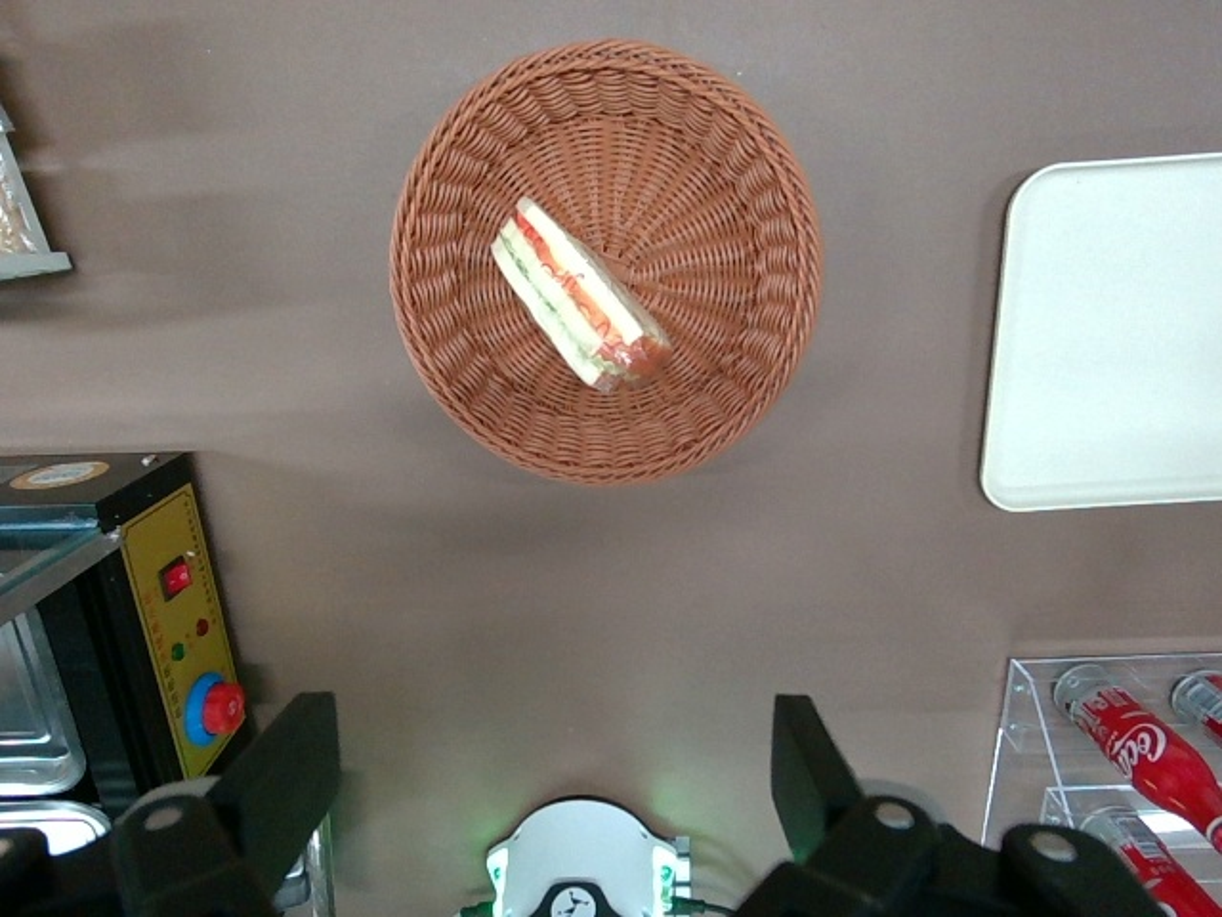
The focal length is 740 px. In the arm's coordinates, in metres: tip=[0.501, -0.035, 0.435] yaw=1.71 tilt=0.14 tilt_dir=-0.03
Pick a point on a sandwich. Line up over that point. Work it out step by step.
Sandwich: pixel (571, 297)
Where the gripper would land: (609, 369)
Error right in the picture ≈ -0.021 m
Error up in the picture ≈ 0.062 m
Picture right, in the arm's axes = (cos(yaw), sin(yaw)) = (cos(1.71), sin(1.71)) = (-0.139, 0.990)
Picture up, in the arm's axes = (-sin(yaw), cos(yaw)) = (-0.990, -0.139)
Move = error right × picture right + error up × picture up = -0.021 × (-0.139, 0.990) + 0.062 × (-0.990, -0.139) = (-0.058, -0.029) m
Target = tip + move = (0.501, -0.035) + (-0.058, -0.029) = (0.443, -0.064) m
Length of the move = √((-0.058)² + (-0.029)²) = 0.065 m
Lined up before the move (within 0.02 m)? 0.065 ≥ 0.02, so no
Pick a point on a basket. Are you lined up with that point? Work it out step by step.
Basket: pixel (726, 381)
Where the gripper would land: (609, 369)
Error right in the picture ≈ 0.087 m
Error up in the picture ≈ -0.006 m
Picture right, in the arm's axes = (cos(yaw), sin(yaw)) = (cos(1.71), sin(1.71)) = (-0.139, 0.990)
Picture up, in the arm's axes = (-sin(yaw), cos(yaw)) = (-0.990, -0.139)
Move = error right × picture right + error up × picture up = 0.087 × (-0.139, 0.990) + (-0.006) × (-0.990, -0.139) = (-0.006, 0.087) m
Target = tip + move = (0.501, -0.035) + (-0.006, 0.087) = (0.495, 0.052) m
Length of the move = √((-0.006)² + 0.087²) = 0.087 m
Lined up (within 0.02 m)? 0.087 ≥ 0.02, so no
